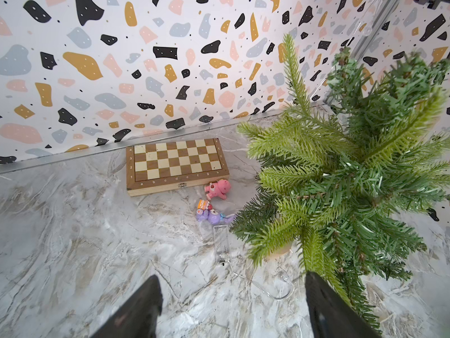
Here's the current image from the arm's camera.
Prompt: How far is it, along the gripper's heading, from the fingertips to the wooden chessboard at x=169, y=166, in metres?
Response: approx. 0.36 metres

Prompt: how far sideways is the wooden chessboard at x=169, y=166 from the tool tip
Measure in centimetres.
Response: 16 centimetres to the left

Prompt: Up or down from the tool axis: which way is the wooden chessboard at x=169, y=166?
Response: down

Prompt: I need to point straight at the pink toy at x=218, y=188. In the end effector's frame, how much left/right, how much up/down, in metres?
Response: 0.04 metres to the left, 0.15 metres down

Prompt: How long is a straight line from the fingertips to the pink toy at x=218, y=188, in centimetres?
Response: approx. 38 centimetres

